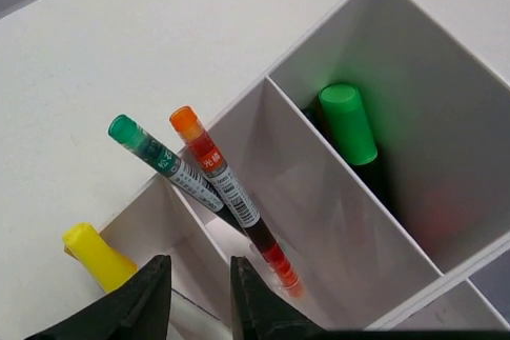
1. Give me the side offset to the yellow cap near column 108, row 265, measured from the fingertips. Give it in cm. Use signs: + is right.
-3.7
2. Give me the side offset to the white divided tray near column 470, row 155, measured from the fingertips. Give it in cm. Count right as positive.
+10.1
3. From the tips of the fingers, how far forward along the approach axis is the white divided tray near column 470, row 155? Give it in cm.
3.4
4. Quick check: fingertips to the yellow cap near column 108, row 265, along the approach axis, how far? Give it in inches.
0.3
